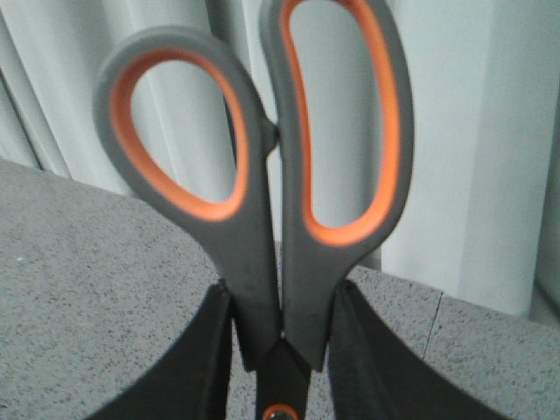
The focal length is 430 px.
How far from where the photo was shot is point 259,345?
11.2 centimetres

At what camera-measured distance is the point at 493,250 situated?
1.111 feet

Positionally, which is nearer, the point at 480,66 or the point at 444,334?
the point at 480,66

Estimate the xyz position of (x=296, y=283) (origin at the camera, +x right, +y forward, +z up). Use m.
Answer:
(0.003, 0.109, -0.021)

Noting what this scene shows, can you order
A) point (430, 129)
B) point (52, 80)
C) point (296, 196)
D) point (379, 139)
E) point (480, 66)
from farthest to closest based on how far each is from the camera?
point (52, 80), point (379, 139), point (430, 129), point (480, 66), point (296, 196)

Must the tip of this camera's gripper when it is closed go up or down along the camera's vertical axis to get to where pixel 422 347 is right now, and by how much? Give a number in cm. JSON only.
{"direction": "down", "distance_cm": 8.5}

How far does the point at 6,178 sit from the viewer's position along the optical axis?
0.60m

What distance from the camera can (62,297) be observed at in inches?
16.09

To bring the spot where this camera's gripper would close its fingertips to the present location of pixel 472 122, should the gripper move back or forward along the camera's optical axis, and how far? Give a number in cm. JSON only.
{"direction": "forward", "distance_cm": 17.2}

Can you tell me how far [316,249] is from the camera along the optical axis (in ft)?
0.36

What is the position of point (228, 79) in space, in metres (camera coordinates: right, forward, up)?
(-0.013, 0.102, 0.029)

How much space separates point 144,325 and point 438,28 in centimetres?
32.7

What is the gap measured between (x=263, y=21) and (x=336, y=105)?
0.26 m

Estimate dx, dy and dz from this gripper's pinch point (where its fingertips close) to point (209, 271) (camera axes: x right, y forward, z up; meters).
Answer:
(-0.075, 0.312, -0.039)

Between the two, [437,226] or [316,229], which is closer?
[316,229]

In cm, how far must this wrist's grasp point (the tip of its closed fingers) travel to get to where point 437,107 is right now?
23.4

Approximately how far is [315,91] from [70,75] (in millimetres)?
274

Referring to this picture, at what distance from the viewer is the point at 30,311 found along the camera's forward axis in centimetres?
39.7

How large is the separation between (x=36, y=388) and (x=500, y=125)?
1.273 ft

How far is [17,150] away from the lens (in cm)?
61.3

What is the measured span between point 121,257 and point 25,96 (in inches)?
9.38

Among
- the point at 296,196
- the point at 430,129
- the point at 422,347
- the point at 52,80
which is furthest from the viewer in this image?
the point at 52,80

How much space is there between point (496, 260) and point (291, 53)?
0.999 ft

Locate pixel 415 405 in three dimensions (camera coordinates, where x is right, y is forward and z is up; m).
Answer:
(0.019, 0.062, -0.029)

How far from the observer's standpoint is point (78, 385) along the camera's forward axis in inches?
13.04

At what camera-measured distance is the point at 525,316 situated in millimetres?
373
